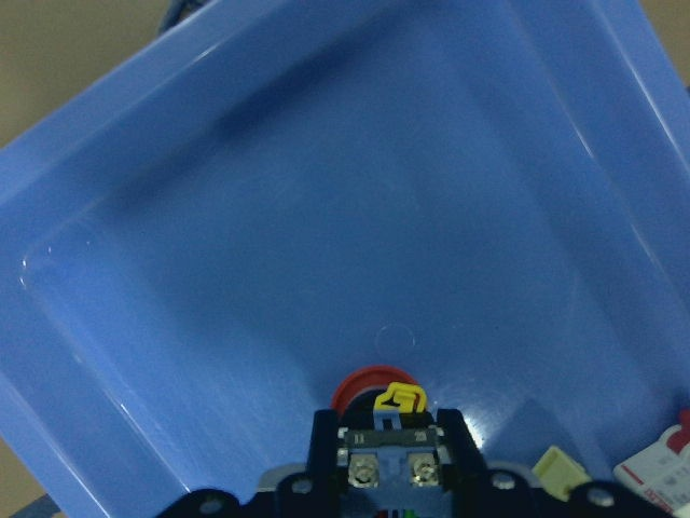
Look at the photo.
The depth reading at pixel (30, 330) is 17.7 centimeters.
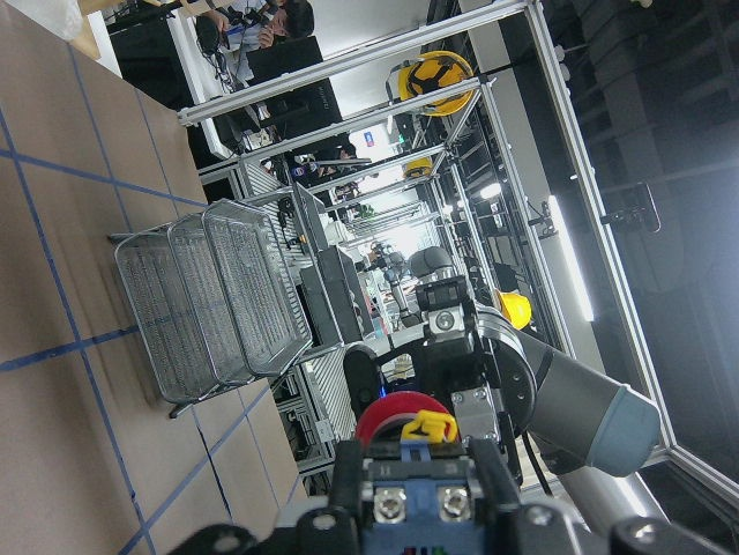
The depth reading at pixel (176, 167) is 120.1 centimeters.
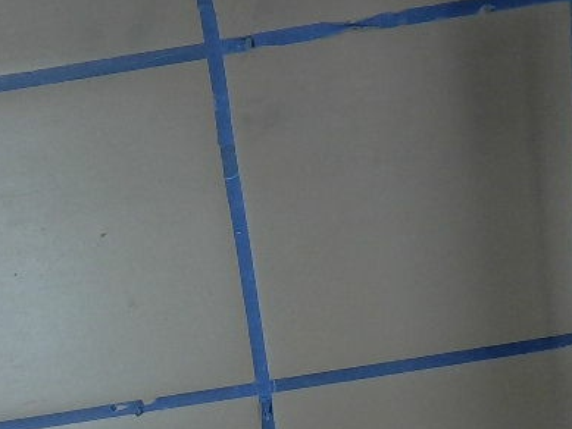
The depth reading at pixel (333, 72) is 45.7 centimeters.
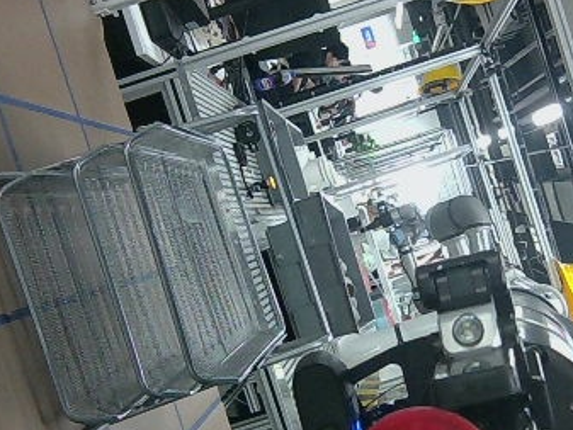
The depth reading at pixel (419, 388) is 29.3 centimeters.
